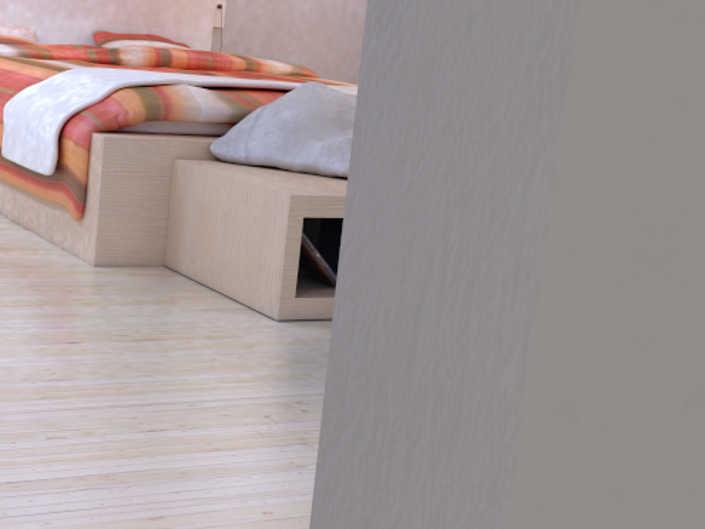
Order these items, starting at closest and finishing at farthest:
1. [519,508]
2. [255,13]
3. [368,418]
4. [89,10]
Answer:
[519,508] → [368,418] → [89,10] → [255,13]

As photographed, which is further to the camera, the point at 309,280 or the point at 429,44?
the point at 309,280

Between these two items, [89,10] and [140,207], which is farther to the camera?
[89,10]

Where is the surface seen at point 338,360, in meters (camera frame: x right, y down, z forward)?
(-0.01, 0.07, 0.94)

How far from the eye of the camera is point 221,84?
12.4 feet

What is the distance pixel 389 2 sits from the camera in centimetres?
89

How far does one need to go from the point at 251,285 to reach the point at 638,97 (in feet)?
7.80

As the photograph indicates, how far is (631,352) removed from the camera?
815 millimetres

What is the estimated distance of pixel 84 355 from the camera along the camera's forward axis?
2.50 metres

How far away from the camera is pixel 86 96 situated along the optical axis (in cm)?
360

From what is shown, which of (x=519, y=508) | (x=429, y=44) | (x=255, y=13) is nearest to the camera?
(x=519, y=508)

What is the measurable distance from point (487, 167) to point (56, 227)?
300cm

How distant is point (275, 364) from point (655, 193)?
1.87 m

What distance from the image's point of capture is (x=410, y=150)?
87cm

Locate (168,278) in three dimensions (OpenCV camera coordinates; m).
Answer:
(-0.49, 0.04, 3.36)

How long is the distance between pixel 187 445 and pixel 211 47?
501 cm

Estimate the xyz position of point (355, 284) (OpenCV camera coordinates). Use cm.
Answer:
(0, 1, 92)

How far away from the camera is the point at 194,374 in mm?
2465

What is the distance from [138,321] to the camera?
2.84 m

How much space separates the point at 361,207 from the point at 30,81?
3.34 meters

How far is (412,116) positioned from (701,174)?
7.4 inches

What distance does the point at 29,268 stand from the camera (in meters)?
3.28
